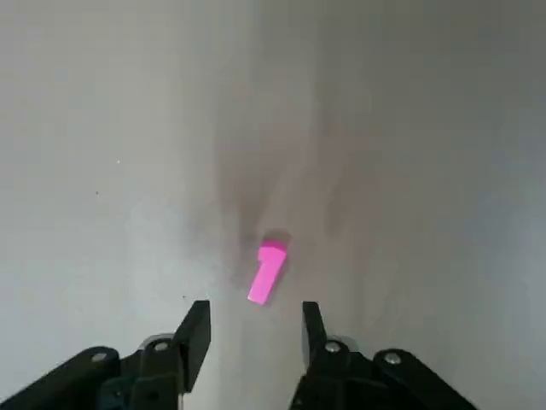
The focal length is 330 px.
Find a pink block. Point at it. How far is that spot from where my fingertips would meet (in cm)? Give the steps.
Where the fingertips would meet: at (257, 317), depth ≈ 15.6 cm
Pink block: at (271, 254), depth ≈ 19.3 cm
Forward = object depth - fingertip depth = 19.3 - 15.6 = 3.7 cm
Right of the fingertips ≈ 0.7 cm
Down from the fingertips ≈ -2.5 cm
Total distance = √(forward² + right² + down²) = √(3.7² + 0.7² + (-2.5)²) = 4.5 cm
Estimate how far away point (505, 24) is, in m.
0.17
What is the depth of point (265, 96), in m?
0.18
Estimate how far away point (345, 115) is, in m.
0.18
